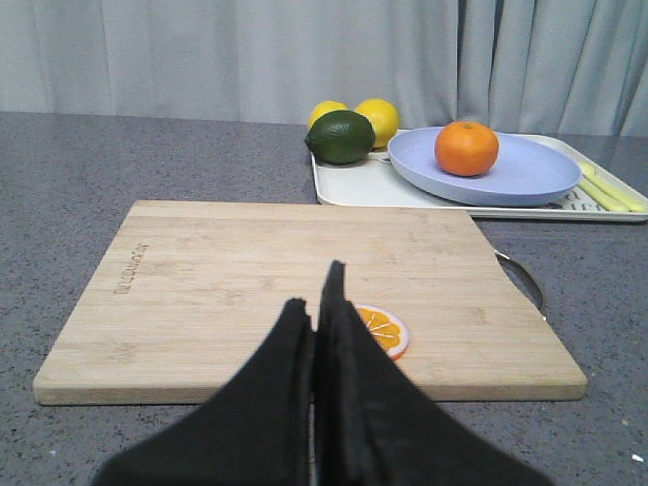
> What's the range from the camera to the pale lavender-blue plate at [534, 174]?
666 millimetres
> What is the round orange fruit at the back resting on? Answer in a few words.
A pale blue plate.
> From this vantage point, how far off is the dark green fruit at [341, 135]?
620 millimetres
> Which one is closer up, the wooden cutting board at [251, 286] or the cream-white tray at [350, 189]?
the wooden cutting board
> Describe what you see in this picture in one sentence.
A wooden board with a citrus slice on it lies on a dark speckled counter, with fruit and a plate on a white tray behind it and a dark gripper in the foreground.
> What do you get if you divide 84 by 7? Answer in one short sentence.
84 divided by 7 is 12.
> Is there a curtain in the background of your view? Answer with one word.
Yes
